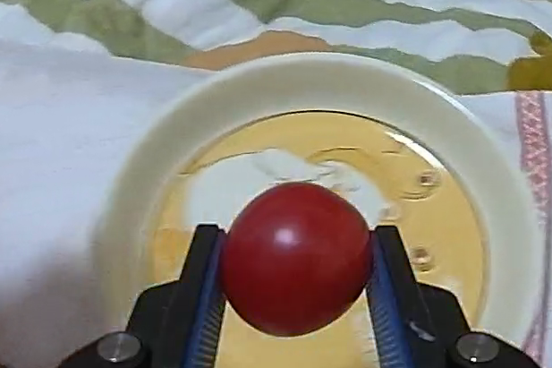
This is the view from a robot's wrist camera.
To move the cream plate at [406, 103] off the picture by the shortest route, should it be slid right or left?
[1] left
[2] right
[2]
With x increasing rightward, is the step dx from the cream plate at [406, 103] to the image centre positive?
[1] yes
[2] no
[2]
